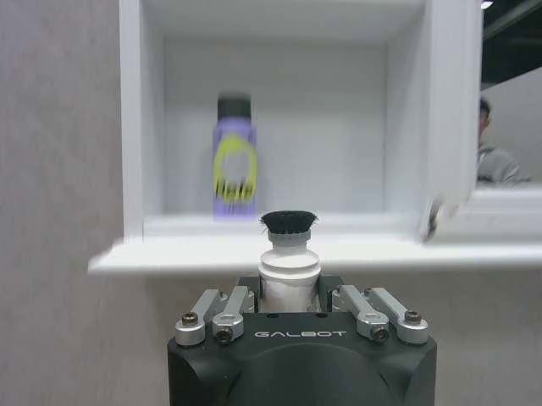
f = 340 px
In this image, the depth of the point at (272, 79) is roughly 15.1 inches.
In the real scene, the point at (352, 210) and the point at (292, 208) are separated by 2.9 inches, point to point.
From the lens, the point at (352, 210) is about 16.0 inches away.
The depth at the point at (224, 116) is 12.6 inches.
